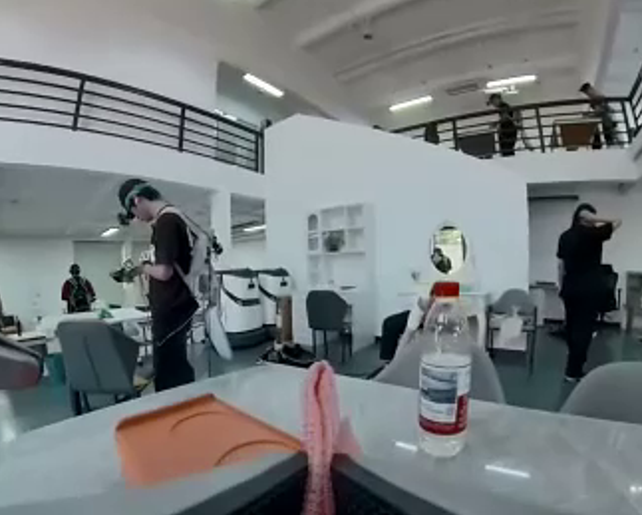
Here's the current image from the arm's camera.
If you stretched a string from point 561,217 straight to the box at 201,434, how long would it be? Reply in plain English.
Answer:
Somewhere around 19.4 ft.
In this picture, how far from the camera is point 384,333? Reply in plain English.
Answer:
Somewhere near 9.0 ft.
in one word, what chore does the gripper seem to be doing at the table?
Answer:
wiping
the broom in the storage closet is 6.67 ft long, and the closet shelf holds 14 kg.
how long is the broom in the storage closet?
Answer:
the broom is 6.67 ft long.
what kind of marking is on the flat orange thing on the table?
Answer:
curved, arc-like lines
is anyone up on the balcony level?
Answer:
yes, there are people up there
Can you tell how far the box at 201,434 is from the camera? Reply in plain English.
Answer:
I'd say 0.9 ft.
